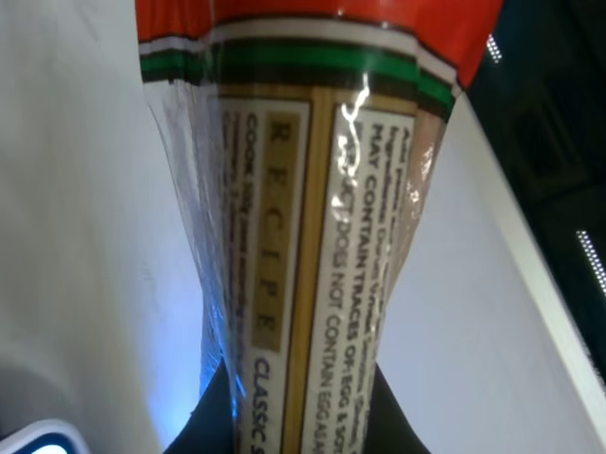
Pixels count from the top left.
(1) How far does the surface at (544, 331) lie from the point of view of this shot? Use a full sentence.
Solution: The depth of the surface at (544, 331) is 25.7 centimetres.
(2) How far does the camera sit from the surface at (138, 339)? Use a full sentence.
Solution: Measured from the camera, the surface at (138, 339) is 27.9 centimetres away.
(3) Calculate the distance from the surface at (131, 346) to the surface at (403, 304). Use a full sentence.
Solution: The surface at (403, 304) lies at a distance from the surface at (131, 346) of about 18.5 centimetres.
